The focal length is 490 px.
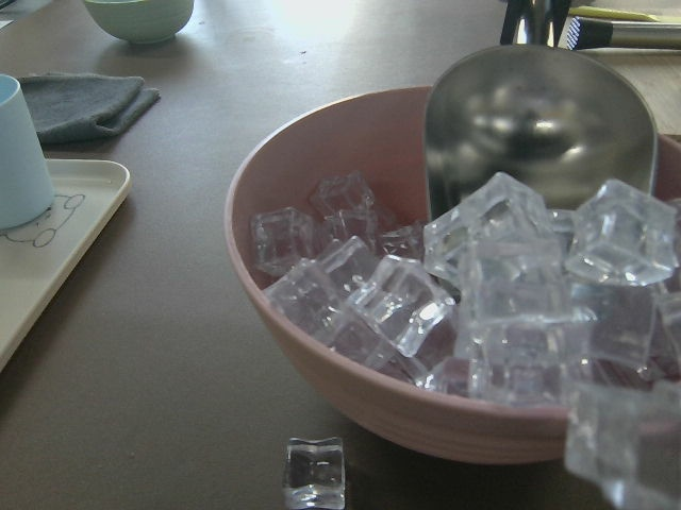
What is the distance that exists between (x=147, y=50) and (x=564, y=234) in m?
0.59

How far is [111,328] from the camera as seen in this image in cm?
27.4

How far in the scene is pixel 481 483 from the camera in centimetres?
20.6

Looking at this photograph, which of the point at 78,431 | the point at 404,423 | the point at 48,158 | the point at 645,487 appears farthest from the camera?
the point at 48,158

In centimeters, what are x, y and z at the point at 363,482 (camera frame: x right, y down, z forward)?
(0.9, 9.5, 20.8)

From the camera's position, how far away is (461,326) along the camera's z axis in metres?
0.14

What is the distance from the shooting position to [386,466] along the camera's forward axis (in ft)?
0.70

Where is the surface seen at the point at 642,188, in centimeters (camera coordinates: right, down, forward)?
(12.3, -2.8, 20.1)

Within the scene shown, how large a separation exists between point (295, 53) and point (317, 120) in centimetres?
37.8

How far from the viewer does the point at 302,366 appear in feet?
0.52

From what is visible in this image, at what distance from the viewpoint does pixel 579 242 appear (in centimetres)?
14.5

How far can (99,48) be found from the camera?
0.61 meters

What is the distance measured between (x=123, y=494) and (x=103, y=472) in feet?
0.05

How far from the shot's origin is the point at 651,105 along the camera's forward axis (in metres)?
0.41

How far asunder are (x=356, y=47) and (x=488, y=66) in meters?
0.39

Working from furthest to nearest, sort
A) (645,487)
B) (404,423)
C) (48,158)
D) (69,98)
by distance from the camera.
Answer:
(69,98) > (48,158) > (404,423) > (645,487)

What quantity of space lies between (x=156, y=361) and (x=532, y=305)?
0.20 m

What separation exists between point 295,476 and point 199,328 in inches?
4.12

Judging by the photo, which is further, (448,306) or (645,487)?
(448,306)

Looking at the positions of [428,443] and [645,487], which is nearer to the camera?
[645,487]

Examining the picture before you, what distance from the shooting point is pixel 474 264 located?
0.15m

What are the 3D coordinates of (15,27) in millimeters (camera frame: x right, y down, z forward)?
(-457, -325, 689)
